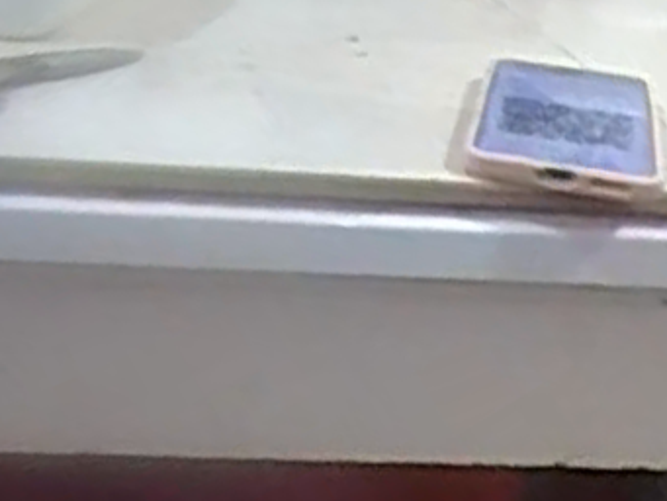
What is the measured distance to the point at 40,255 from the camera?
524 millimetres

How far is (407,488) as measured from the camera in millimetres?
1264

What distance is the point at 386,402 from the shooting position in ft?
1.979

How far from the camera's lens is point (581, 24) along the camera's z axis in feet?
3.671

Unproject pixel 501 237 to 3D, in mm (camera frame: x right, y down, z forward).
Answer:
(64, -5, 534)

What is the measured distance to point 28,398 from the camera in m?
0.578

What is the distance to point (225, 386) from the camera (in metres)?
0.581

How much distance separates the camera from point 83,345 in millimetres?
560

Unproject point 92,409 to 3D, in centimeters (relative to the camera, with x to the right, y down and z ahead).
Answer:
(-10.5, 7.0, 58.6)

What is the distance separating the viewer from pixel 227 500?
1.293 meters

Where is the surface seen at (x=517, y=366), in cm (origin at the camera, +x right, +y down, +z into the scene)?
(7.9, 5.1, 60.3)

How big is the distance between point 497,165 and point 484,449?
0.167 meters

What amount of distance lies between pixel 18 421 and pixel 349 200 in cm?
18.6

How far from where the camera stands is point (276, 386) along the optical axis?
1.920 ft
